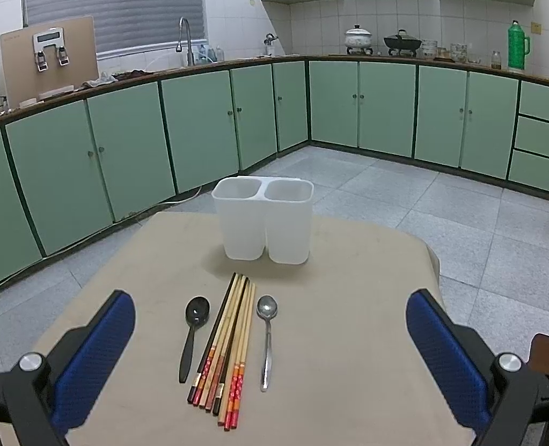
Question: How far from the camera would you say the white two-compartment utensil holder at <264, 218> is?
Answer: 50.1 centimetres

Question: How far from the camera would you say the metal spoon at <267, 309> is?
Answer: 44.5 centimetres

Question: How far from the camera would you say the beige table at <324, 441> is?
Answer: 27.5 centimetres

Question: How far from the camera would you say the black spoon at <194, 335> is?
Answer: 41.1 centimetres

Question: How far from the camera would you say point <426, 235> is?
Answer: 147.6 centimetres

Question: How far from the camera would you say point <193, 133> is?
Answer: 185.9 centimetres

